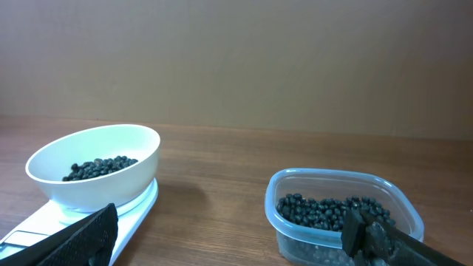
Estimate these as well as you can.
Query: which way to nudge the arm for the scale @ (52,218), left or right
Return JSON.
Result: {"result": "left"}
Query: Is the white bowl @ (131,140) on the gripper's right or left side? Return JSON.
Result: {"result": "left"}
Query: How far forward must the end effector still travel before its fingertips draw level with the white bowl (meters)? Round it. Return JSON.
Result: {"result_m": 0.30}
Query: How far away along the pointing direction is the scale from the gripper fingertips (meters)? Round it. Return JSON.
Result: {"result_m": 0.17}
